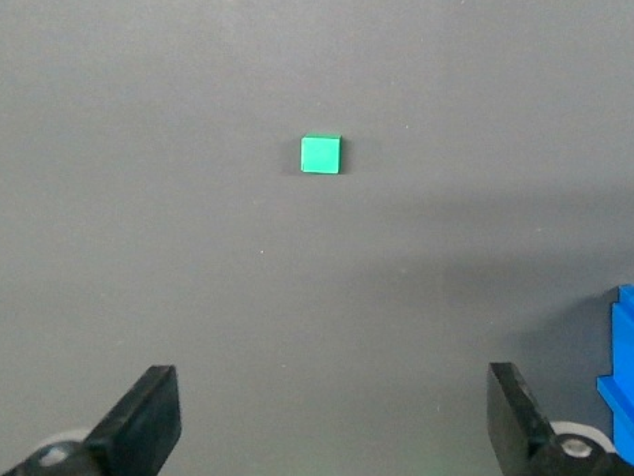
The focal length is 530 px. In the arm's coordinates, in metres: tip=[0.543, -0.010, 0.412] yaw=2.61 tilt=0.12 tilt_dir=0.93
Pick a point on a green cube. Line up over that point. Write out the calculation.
Green cube: at (319, 149)
Where the gripper would land: (363, 176)
Gap right in the picture ≈ -0.043 m
Gap up in the picture ≈ 0.032 m
Picture right, in the arm's axes = (cos(yaw), sin(yaw)) = (cos(2.61), sin(2.61)) = (-0.862, 0.507)
Picture up, in the arm's axes = (-sin(yaw), cos(yaw)) = (-0.507, -0.862)
Move = gap right × picture right + gap up × picture up = -0.043 × (-0.862, 0.507) + 0.032 × (-0.507, -0.862) = (0.021, -0.049) m
Target = tip + move = (0.543, -0.010) + (0.021, -0.049) = (0.564, -0.059) m
Length of the move = √(0.021² + (-0.049)²) = 0.053 m
Lined up before moving (within 0.02 m)? 0.053 ≥ 0.02, so no
